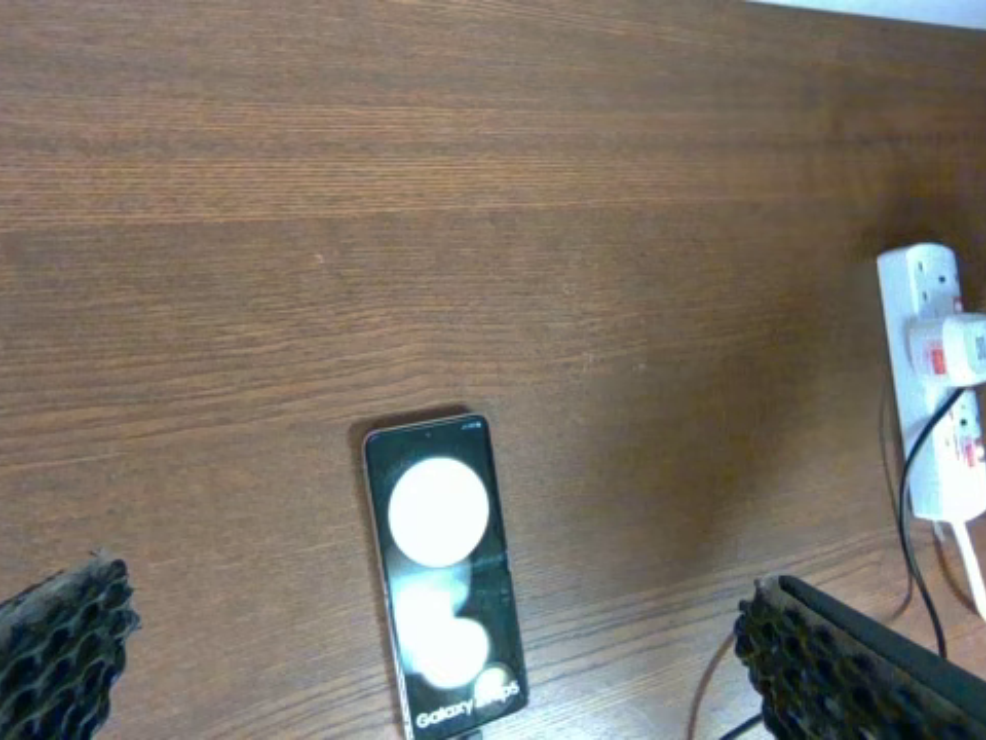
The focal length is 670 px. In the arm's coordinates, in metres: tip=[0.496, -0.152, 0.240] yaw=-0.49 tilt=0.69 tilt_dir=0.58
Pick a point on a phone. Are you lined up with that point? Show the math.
Phone: at (434, 494)
Spot straight below the gripper: (257, 500)
Gap right in the image ≈ 0.089 m
Gap up in the image ≈ 0.002 m
Image right, in the arm's axes = (cos(yaw), sin(yaw)) = (cos(-0.49), sin(-0.49)) = (0.882, -0.471)
Image up, in the arm's axes = (-sin(yaw), cos(yaw)) = (0.471, 0.882)
Move = gap right * image right + gap up * image up = 0.089 * (0.882, -0.471) + 0.002 * (0.471, 0.882) = (0.079, -0.040) m
New position = tip + move = (0.496, -0.152) + (0.079, -0.040) = (0.575, -0.192) m
Length of the move = sqrt(0.079^2 + (-0.040)^2) = 0.089 m
Lined up (within 0.02 m)? 0.089 >= 0.02, so no
